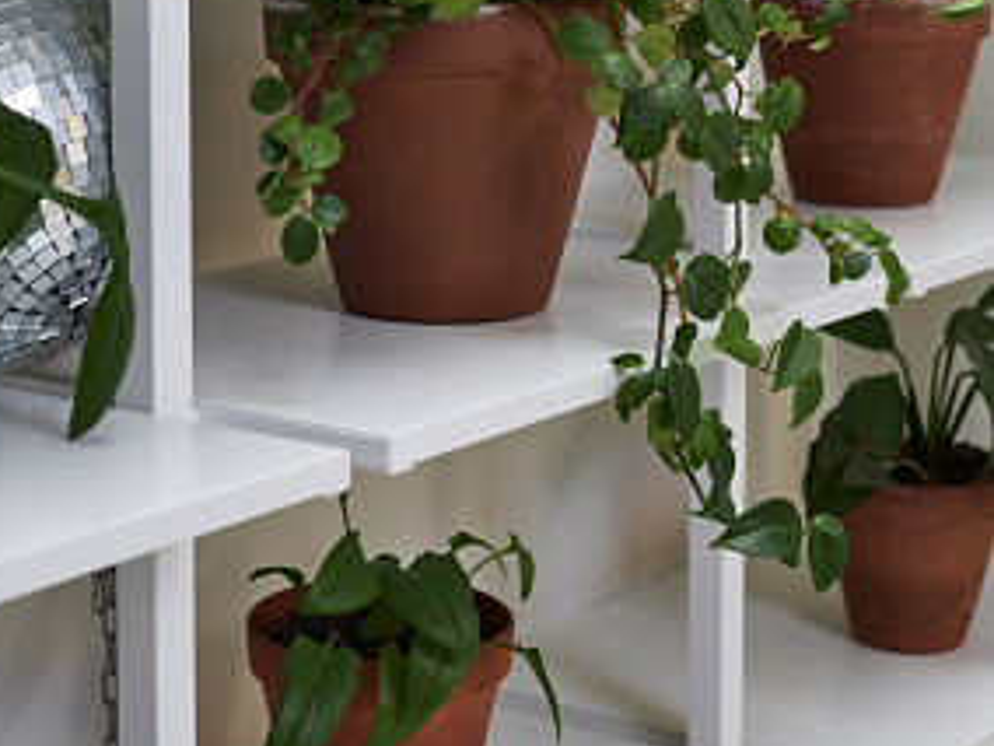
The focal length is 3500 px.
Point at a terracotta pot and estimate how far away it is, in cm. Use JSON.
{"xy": [460, 169], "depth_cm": 173.2}
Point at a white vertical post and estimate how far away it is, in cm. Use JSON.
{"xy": [712, 225], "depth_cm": 187.0}
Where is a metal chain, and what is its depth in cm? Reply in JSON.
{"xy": [110, 674], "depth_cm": 181.7}
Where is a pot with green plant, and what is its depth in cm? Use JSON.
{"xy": [386, 702], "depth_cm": 167.5}
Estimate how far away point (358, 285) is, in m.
1.77
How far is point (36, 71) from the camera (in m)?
1.54
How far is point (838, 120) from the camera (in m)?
2.13
